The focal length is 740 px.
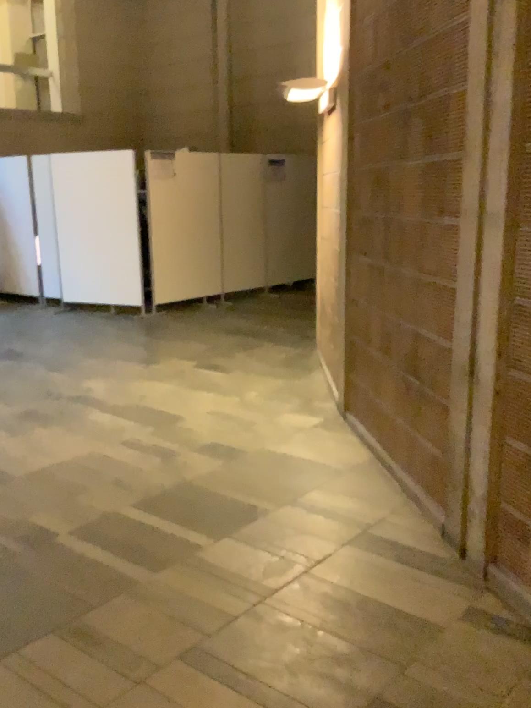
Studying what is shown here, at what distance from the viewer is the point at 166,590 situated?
276cm

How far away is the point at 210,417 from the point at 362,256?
1.40m

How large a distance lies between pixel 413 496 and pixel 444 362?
2.57 ft

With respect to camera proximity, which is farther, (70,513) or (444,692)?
(70,513)

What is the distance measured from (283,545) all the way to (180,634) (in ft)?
2.44

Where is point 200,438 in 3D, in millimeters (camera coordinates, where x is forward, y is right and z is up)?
(4397, -388, -507)

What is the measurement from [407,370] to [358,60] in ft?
6.25

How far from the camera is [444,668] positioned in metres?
2.31

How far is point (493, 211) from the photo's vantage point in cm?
267

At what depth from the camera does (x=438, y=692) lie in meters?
2.20

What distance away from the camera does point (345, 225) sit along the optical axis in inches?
188

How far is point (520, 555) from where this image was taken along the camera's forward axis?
2.65m

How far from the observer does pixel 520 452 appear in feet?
8.61

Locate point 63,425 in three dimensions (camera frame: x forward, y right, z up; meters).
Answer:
(4.63, -1.28, -0.45)

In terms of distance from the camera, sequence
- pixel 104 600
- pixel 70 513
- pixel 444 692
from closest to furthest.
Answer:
pixel 444 692
pixel 104 600
pixel 70 513

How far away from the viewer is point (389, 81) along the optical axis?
3.78 m

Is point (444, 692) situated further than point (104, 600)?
No

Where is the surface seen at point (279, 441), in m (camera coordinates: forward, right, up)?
(4.35, 0.08, -0.52)

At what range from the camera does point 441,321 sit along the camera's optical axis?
3.18 m

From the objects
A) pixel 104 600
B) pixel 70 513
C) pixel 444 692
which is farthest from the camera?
pixel 70 513

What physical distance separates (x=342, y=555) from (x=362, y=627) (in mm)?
509

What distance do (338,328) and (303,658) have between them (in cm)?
289
